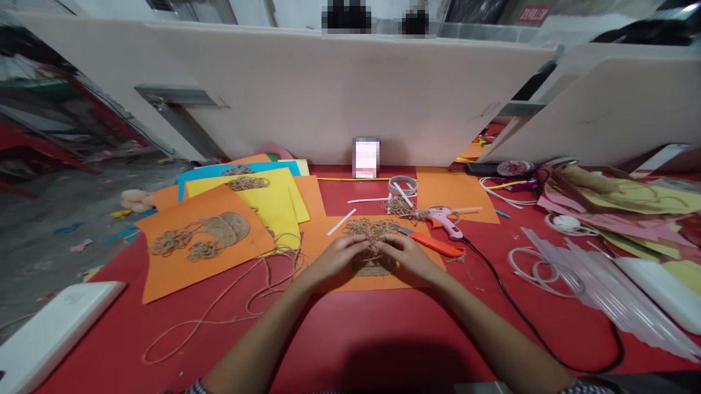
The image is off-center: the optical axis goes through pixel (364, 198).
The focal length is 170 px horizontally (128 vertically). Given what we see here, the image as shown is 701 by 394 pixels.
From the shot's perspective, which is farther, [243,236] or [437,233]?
[437,233]

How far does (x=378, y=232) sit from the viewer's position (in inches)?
15.56

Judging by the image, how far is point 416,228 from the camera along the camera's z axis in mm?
423

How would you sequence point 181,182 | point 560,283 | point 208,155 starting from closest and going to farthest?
point 560,283 < point 181,182 < point 208,155

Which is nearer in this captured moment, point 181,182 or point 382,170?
point 181,182

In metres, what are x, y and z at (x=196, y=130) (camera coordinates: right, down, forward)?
(-0.460, -0.245, 0.469)

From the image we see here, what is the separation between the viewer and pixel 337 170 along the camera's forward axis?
0.62m

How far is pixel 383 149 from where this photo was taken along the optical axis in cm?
57.8

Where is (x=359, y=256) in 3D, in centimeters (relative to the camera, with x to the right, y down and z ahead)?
(-0.9, 15.8, 35.0)

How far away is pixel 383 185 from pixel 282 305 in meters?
0.44

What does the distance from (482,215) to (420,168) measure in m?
0.29

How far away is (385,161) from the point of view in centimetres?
63.9

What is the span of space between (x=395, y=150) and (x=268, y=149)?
40.6cm

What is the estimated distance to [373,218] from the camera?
437 mm

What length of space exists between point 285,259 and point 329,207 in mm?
187

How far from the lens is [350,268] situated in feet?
1.09

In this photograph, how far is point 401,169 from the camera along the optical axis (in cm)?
63.4

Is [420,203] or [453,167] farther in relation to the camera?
[453,167]

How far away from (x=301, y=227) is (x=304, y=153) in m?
0.34

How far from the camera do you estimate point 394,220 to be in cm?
43.7

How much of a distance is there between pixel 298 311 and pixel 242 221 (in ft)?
0.86

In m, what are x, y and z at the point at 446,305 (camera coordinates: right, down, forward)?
(0.131, 0.226, 0.273)

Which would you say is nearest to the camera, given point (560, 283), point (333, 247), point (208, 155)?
point (333, 247)
